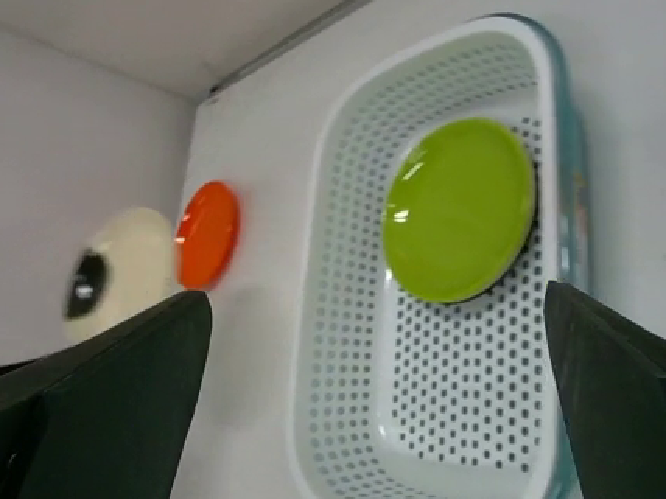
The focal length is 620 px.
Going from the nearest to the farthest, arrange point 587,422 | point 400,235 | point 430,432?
point 587,422 → point 430,432 → point 400,235

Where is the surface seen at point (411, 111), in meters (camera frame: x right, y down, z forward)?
(0.070, -0.123, 0.536)

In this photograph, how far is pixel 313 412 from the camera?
498 mm

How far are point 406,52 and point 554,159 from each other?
0.18 m

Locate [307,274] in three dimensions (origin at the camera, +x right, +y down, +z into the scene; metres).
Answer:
(-0.020, 0.020, 0.518)

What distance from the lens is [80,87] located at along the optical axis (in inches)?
37.77

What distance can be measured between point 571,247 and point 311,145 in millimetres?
426

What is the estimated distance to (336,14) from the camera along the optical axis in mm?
750

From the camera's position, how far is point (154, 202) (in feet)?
3.28

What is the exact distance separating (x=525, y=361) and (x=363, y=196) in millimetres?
211

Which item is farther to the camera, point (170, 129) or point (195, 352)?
point (170, 129)

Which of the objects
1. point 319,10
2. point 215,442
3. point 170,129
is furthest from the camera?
point 170,129

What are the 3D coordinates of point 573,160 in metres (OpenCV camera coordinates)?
(0.154, -0.057, 0.377)

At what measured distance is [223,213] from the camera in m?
0.83

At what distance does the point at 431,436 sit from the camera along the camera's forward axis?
0.48 m

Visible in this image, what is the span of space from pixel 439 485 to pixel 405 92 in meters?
0.32

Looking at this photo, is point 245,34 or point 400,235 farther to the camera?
point 245,34

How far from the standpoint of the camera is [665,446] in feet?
0.26

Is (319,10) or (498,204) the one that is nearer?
(498,204)

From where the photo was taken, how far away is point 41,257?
88.7 centimetres

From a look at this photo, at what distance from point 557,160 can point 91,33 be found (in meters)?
0.77

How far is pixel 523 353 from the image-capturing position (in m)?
0.43

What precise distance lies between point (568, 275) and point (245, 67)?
0.70 metres
